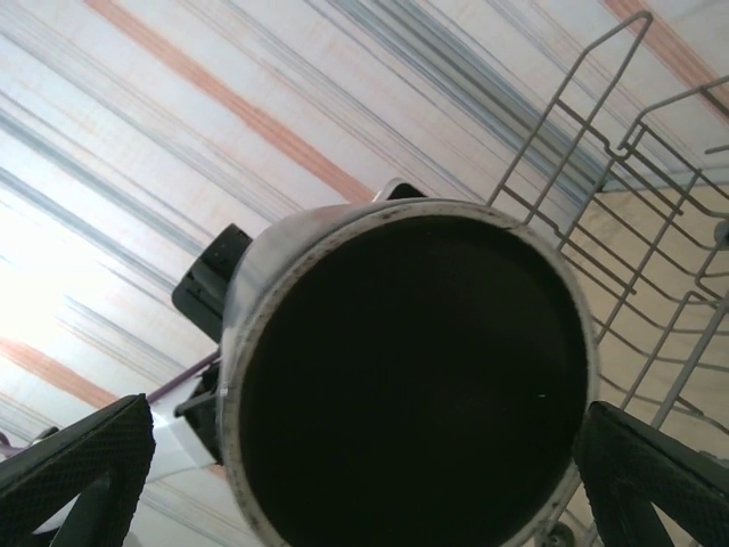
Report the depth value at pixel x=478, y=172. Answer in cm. 75.7 centimetres
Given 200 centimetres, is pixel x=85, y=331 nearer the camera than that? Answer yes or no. yes
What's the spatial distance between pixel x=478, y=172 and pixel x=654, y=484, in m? 0.729 metres
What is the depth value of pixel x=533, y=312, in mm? 94 millimetres
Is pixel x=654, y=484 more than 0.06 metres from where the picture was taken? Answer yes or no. yes
